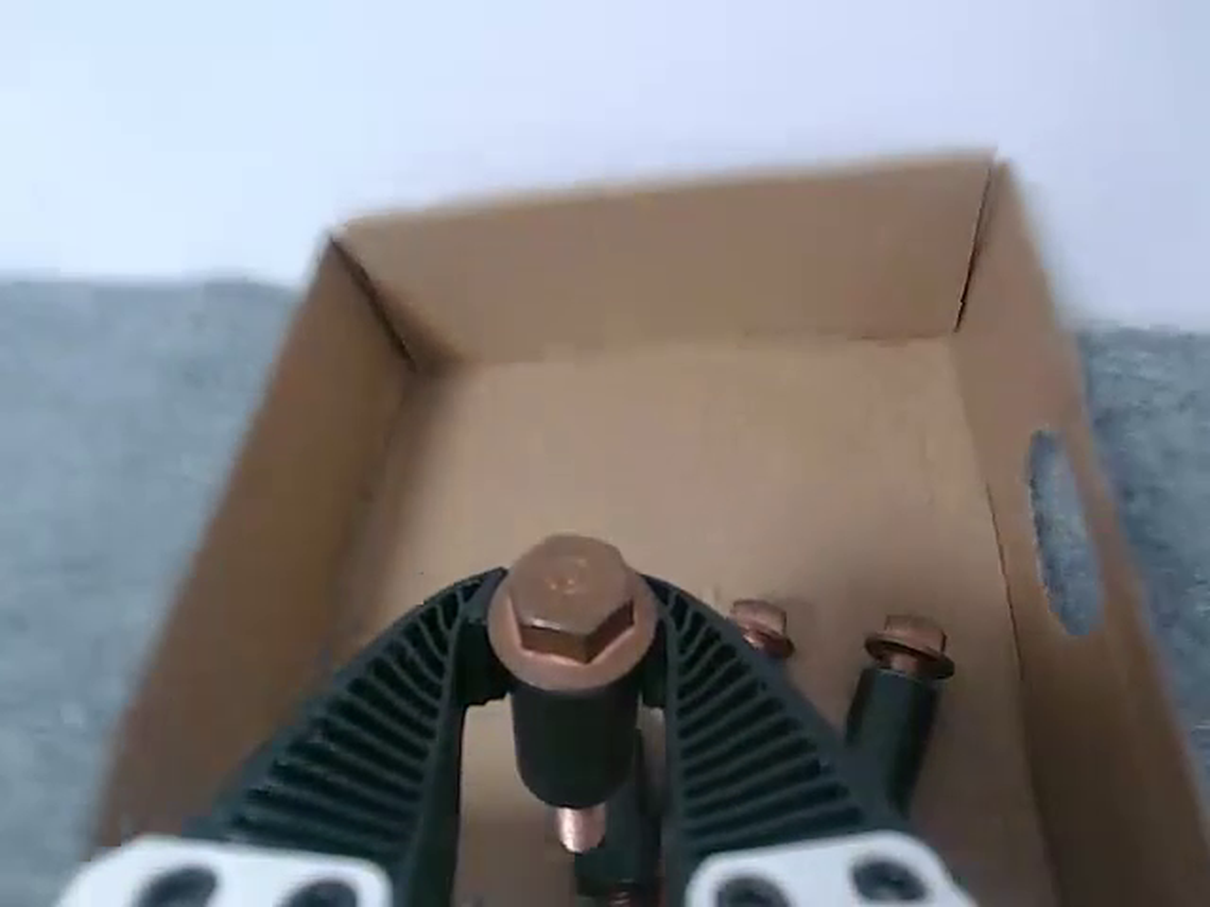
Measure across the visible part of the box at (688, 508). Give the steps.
True span ≈ 19.8 cm
Edges: (232, 477), (1122, 539)
Span in pixels = √((1122 − 232)² + (539 − 477)²) = 892 px
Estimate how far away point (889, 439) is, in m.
0.259
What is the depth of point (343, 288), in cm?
25.8
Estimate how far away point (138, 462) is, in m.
0.303
